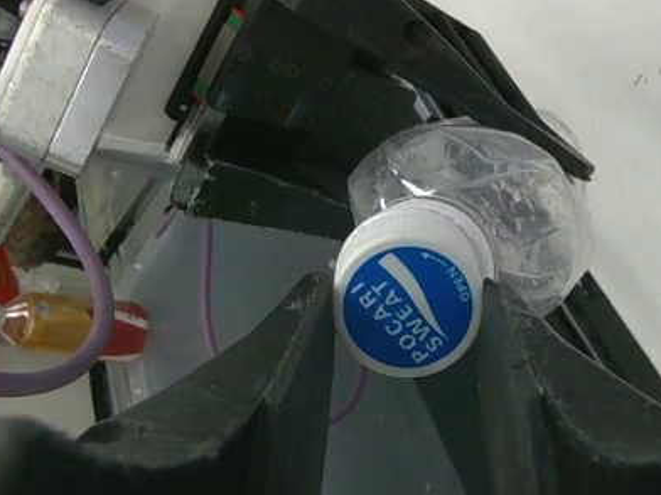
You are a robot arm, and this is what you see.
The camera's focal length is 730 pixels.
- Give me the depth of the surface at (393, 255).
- 13.8 cm.
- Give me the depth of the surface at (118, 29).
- 18.2 cm.
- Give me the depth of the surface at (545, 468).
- 7.6 cm.
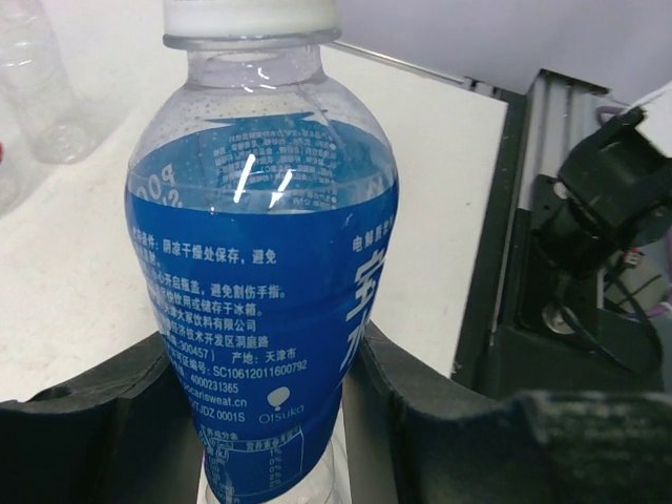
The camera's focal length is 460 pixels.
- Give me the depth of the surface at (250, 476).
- 10.0 cm.
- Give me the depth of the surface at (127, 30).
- 57.0 cm.
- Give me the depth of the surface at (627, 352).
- 41.6 cm.
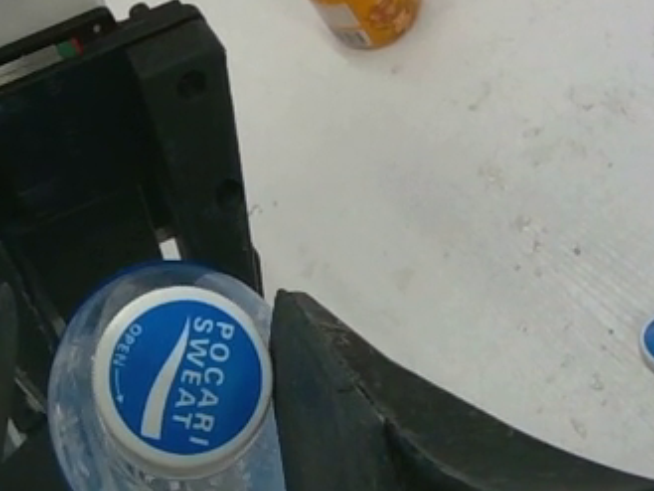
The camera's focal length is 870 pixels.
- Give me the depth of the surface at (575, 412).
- 47.1 cm.
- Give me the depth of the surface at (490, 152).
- 53.5 cm.
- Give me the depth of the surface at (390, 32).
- 57.5 cm.
